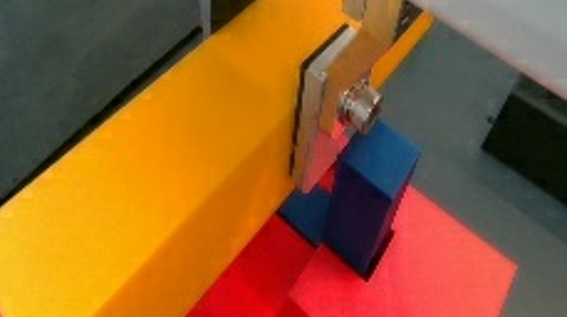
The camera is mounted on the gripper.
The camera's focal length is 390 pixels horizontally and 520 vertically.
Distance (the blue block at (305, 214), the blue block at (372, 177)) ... 74 mm
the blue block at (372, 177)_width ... 31 mm
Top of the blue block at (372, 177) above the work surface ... 109 mm
